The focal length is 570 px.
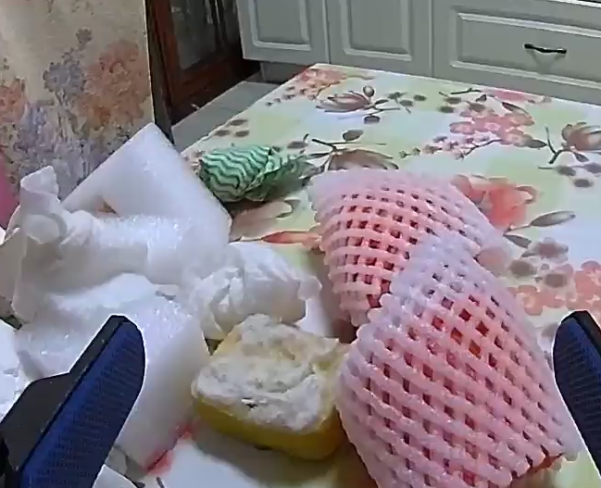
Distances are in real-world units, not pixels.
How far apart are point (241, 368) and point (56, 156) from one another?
1.594 ft

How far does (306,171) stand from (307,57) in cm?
168.5

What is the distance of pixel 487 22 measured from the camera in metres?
1.565

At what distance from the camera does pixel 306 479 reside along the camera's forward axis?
8.95 inches

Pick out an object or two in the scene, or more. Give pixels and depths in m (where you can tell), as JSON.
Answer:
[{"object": "pink foam fruit net", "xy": [454, 384]}, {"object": "yellow sponge", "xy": [269, 390], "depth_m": 0.230}]

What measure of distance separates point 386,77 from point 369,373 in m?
0.423

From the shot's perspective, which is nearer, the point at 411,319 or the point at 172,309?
the point at 411,319

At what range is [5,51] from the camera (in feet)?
1.722

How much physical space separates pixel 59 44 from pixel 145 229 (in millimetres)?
445

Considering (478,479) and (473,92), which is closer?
(478,479)

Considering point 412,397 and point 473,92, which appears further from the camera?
point 473,92

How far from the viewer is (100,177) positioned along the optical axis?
1.038 ft

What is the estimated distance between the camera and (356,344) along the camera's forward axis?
20.6cm

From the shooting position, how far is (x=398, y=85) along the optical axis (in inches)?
21.08

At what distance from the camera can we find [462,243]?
242 millimetres

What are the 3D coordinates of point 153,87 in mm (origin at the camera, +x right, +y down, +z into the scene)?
(-224, -229, 814)

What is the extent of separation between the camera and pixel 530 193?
368 millimetres

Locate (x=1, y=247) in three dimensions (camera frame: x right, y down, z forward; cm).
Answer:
(-16.6, 0.6, 28.6)
